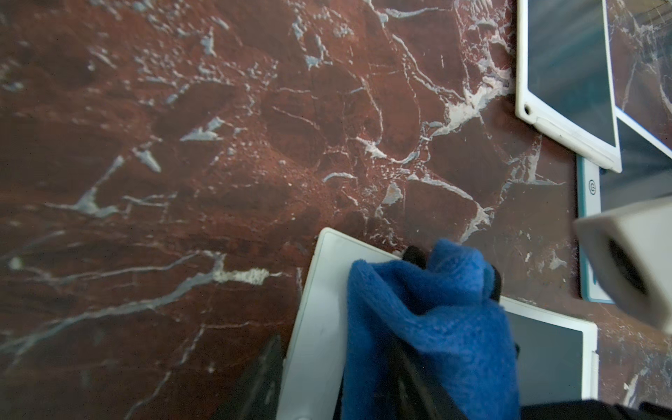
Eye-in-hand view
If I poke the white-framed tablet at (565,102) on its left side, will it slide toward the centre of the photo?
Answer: no
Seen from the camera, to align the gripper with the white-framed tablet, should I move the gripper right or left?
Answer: right
